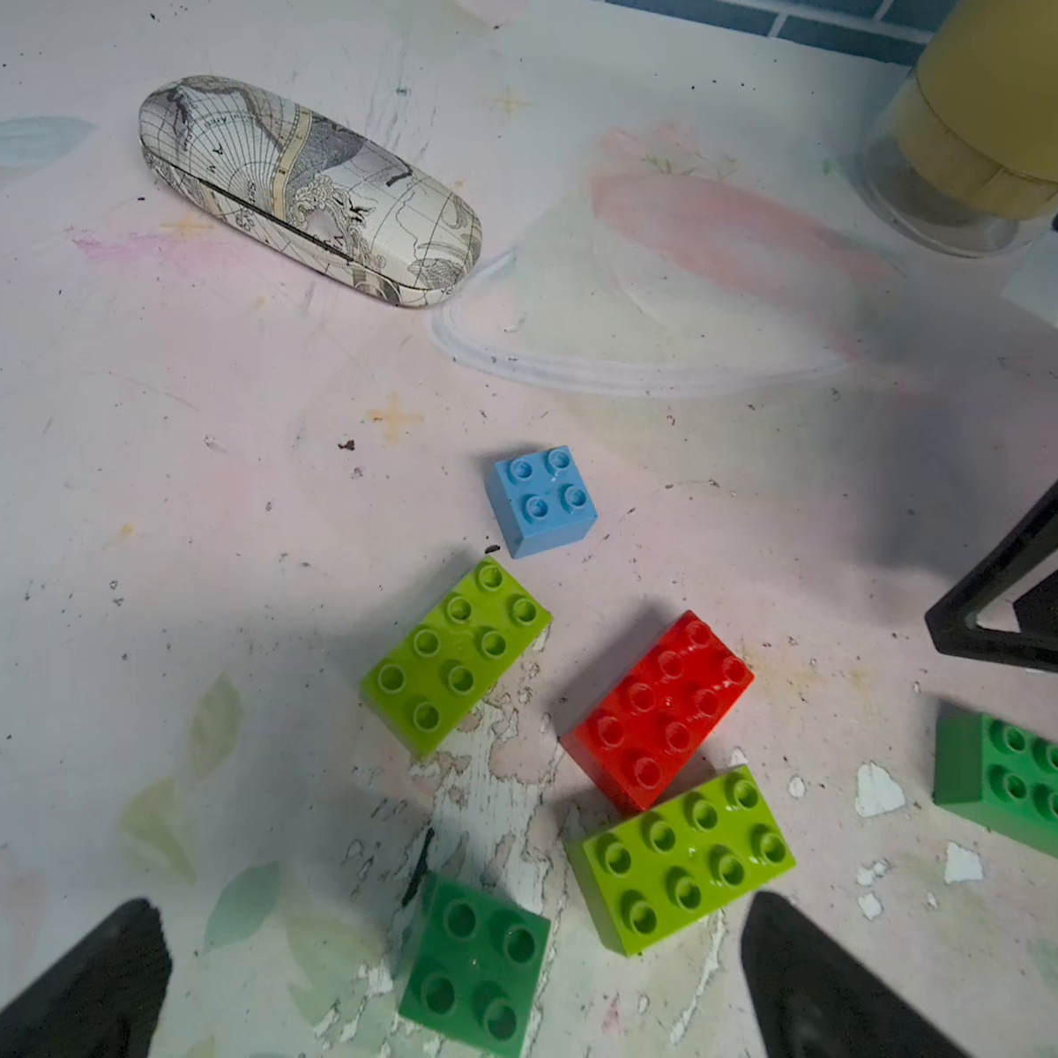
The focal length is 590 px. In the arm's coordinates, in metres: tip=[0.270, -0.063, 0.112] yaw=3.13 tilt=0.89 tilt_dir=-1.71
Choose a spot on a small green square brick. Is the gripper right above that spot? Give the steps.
Small green square brick: pixel (473, 963)
Spot straight below the gripper: (402, 874)
Gap right in the image ≈ 0.015 m
Gap up in the image ≈ -0.017 m
Image right, in the arm's axes = (cos(yaw), sin(yaw)) = (cos(3.13), sin(3.13)) = (-1.000, 0.012)
Image up, in the arm's axes = (-sin(yaw), cos(yaw)) = (-0.012, -1.000)
Move = gap right × image right + gap up × image up = 0.015 × (-1.000, 0.012) + (-0.017) × (-0.012, -1.000) = (-0.015, 0.017) m
Goal = tip + move = (0.270, -0.063) + (-0.015, 0.017) = (0.255, -0.046) m
Length of the move = √((-0.015)² + 0.017²) = 0.023 m
Lined up (within 0.02 m)? 0.023 ≥ 0.02, so no
